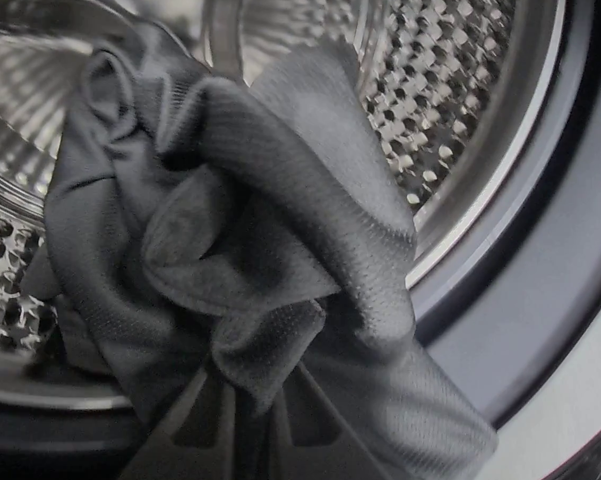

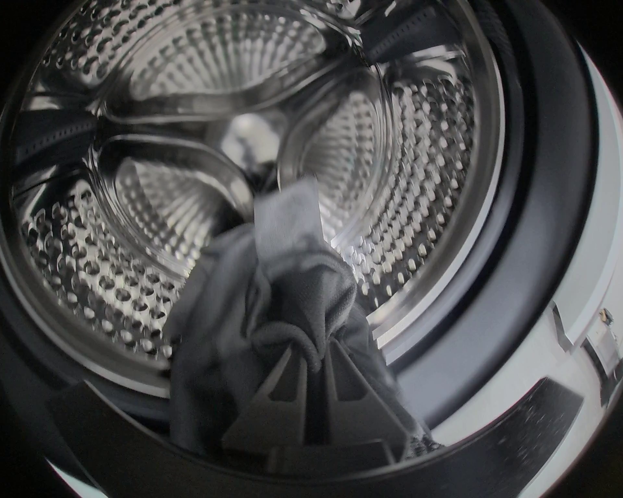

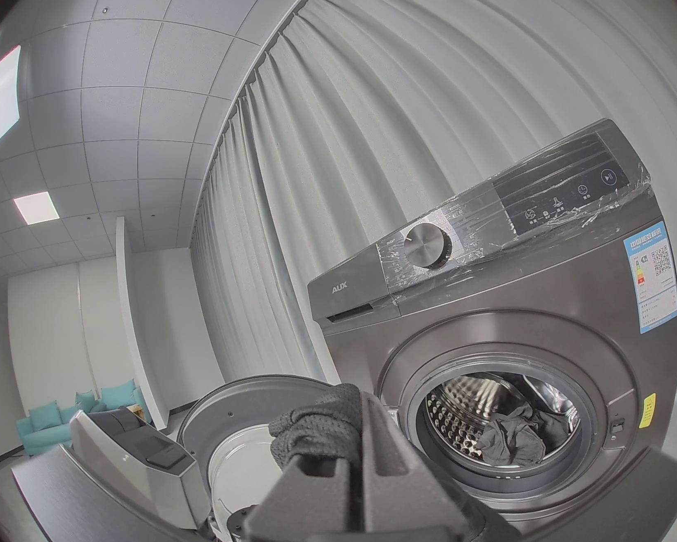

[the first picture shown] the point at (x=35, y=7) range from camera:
9.0 cm
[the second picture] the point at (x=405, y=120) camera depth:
20.4 cm
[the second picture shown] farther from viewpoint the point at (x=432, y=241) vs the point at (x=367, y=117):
the point at (x=367, y=117)
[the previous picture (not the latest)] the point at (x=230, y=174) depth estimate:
19.3 cm
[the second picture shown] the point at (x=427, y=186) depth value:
20.6 cm
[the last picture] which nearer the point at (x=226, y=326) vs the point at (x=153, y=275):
the point at (x=226, y=326)
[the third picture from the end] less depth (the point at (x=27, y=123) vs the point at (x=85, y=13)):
the point at (x=85, y=13)
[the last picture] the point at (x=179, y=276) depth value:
331.6 cm
